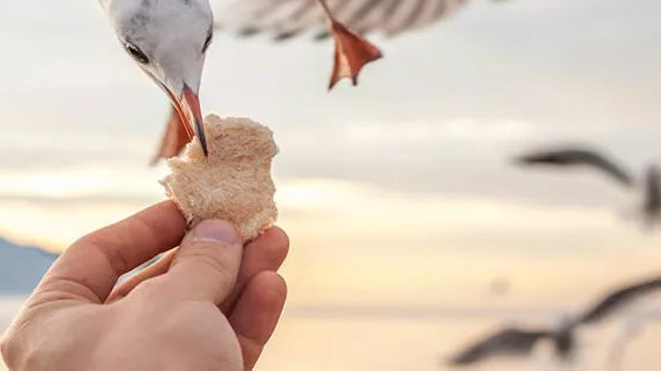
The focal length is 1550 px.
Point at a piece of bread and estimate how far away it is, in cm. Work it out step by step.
Location: (227, 176)
Edges: (222, 218), (233, 118)
Apparent size = √((233 − 222)² + (218 − 118)²) = 101 px
True size ≈ 4.8 cm
Depth = focal length × true size ÷ apparent size = 1550 × 4.8 ÷ 101 = 73.7 cm
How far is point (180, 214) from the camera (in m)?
0.736
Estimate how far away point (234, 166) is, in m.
0.752
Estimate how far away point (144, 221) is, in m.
0.731
